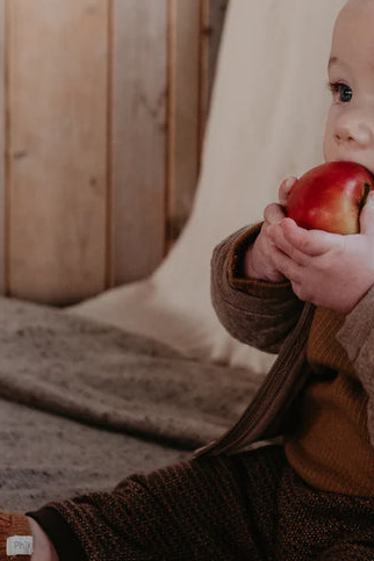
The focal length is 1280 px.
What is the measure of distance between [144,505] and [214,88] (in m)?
1.19

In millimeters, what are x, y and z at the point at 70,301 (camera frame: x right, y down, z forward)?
(-207, 37, 2318)

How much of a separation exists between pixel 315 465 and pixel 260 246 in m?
0.19

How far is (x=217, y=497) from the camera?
1.12 m

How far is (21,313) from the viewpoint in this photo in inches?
78.4

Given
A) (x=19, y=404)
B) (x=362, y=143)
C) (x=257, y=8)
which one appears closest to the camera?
(x=362, y=143)

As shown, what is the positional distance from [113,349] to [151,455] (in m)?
0.46

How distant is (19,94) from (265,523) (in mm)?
1293

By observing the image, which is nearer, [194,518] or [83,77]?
[194,518]

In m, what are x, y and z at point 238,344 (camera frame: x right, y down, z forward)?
(0.07, 0.09, 1.82)

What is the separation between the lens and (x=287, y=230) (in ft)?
3.17

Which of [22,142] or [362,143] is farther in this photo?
[22,142]

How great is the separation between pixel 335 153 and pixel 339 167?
0.05 meters

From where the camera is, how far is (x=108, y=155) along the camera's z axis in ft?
7.49

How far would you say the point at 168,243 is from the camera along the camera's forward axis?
2.35m

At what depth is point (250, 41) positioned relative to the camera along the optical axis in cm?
200

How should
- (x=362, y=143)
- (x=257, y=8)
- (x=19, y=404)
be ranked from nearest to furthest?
(x=362, y=143) → (x=19, y=404) → (x=257, y=8)

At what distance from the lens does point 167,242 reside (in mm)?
2347

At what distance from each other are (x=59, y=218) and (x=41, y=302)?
0.50 ft

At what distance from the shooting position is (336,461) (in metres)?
1.06

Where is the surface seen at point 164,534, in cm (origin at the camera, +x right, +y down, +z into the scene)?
(-2, 21, 109)

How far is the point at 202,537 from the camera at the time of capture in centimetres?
110
